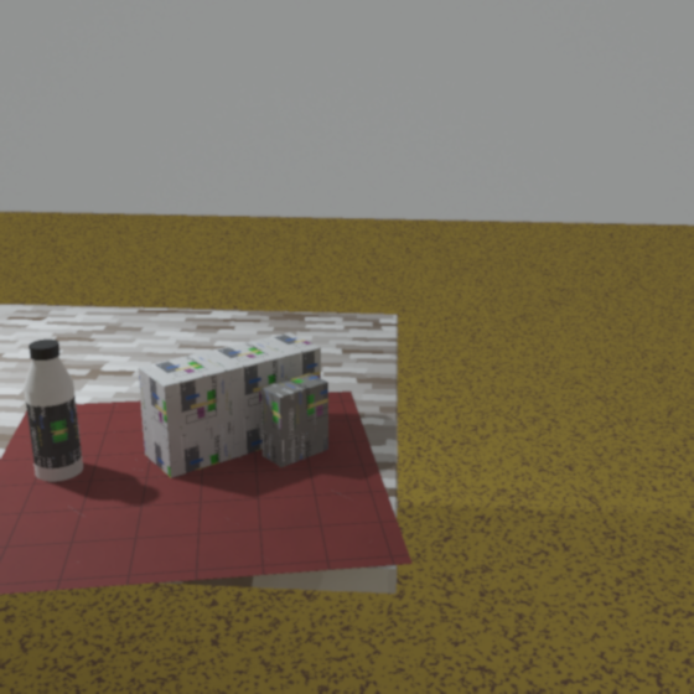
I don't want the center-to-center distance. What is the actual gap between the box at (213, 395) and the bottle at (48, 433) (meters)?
0.068 meters
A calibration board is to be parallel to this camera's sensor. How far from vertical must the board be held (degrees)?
20 deg
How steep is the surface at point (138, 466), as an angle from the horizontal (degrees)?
0 deg
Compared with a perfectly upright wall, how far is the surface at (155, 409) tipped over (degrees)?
0 deg
